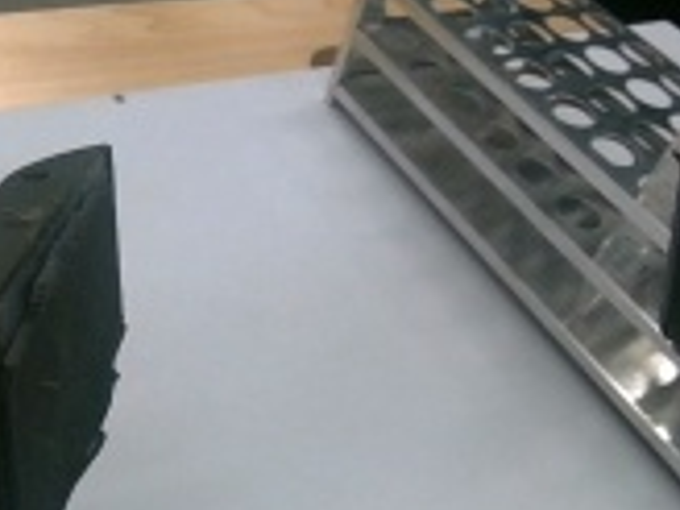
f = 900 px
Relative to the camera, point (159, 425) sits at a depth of 10.7in.
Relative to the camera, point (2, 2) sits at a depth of 63.4in.
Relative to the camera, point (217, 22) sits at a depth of 19.1in.
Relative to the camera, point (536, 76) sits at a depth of 13.6in.
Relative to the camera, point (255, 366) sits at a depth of 11.7in.
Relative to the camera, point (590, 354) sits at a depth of 12.9in.
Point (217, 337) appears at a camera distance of 11.9in.
